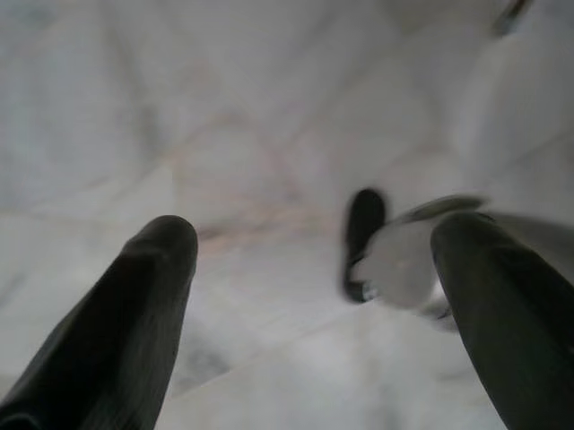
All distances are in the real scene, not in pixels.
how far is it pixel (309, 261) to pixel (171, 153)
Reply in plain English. The estimated distance from pixel (171, 153) to pixel (309, 261) is 295 mm.
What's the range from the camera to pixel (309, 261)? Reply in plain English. Pixel (309, 261) has a depth from the camera of 609 mm.
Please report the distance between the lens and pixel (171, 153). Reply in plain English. The depth of pixel (171, 153) is 613 mm.
